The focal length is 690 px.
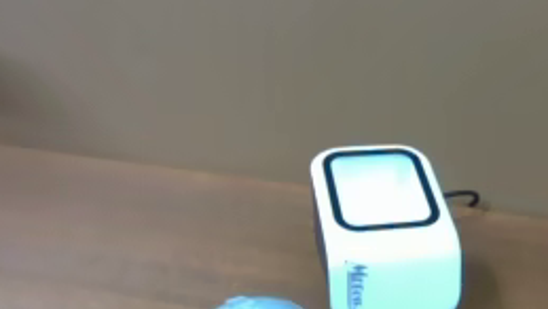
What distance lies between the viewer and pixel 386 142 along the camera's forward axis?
642mm

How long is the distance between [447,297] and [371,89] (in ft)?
0.81

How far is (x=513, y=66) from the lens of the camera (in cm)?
56.6

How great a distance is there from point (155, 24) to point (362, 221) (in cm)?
34.5

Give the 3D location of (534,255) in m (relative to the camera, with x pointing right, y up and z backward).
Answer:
(0.211, -0.081, -0.528)

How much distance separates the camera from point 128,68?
0.74 m

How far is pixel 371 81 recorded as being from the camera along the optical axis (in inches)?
24.71

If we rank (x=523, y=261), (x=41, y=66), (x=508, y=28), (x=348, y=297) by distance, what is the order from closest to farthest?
1. (x=348, y=297)
2. (x=523, y=261)
3. (x=508, y=28)
4. (x=41, y=66)

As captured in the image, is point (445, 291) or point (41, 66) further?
point (41, 66)

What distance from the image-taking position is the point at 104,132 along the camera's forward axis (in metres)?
0.78

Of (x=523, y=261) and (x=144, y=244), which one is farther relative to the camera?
(x=144, y=244)

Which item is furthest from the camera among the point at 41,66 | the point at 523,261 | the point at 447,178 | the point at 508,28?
the point at 41,66

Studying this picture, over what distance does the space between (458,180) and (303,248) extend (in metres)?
0.17

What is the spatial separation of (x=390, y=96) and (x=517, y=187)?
0.14m

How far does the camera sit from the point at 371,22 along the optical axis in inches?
24.00

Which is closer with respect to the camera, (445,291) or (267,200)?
(445,291)

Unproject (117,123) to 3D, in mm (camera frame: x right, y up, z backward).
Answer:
(-156, 29, -769)

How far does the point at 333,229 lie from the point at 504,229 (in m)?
0.21

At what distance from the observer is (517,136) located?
0.58 meters

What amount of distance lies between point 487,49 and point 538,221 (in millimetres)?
160

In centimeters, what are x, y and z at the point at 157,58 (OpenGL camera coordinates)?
(-10.7, 9.2, -71.8)

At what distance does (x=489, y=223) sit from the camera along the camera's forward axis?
0.59 m

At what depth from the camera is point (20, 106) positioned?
81.7 cm
